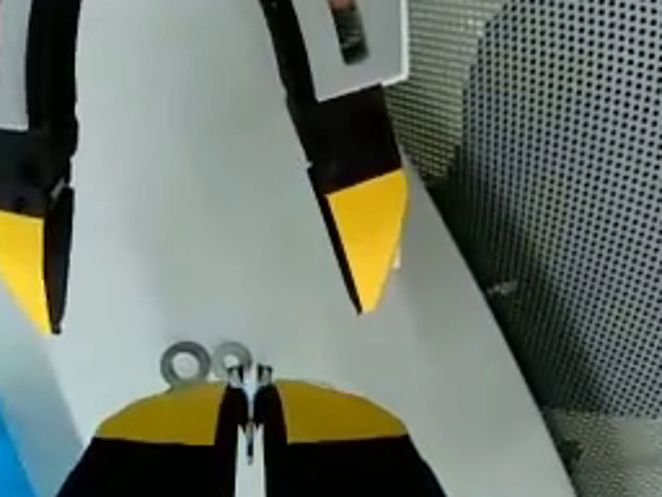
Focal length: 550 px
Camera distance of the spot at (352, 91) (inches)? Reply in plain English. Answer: From where the picture was taken, the spot at (352, 91) is about 4.8 in away.
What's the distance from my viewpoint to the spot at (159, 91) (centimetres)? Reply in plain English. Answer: In this image, the depth of the spot at (159, 91) is roughly 22.1 cm.
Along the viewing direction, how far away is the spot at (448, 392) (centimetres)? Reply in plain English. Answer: The spot at (448, 392) has a depth from the camera of 21.7 cm.
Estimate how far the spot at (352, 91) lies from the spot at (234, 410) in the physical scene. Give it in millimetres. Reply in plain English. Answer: In the real scene, the spot at (234, 410) and the spot at (352, 91) are separated by 75 mm, point to point.
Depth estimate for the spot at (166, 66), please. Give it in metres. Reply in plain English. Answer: Looking through the camera, the spot at (166, 66) is about 0.223 m away.
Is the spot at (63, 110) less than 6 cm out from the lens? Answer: Nope.
